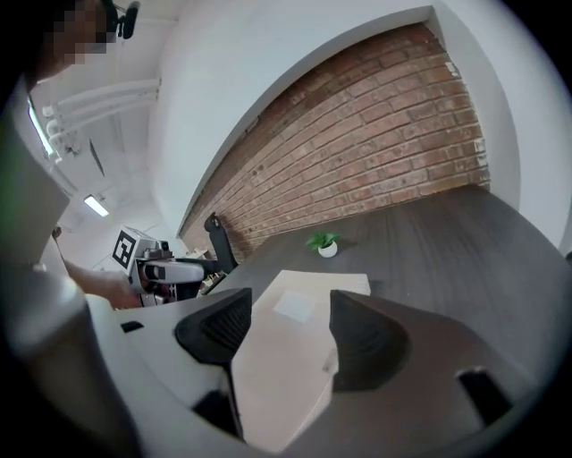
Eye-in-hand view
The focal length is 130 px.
**Which of pixel (301,258) and pixel (190,139) is at the front, depth-wise?**
pixel (301,258)

**What distance separates pixel (296,255) from the camera? Don't use digits.**
fifty-six centimetres

**Say the depth of pixel (270,286). Don't use digits.**
thirty-four centimetres

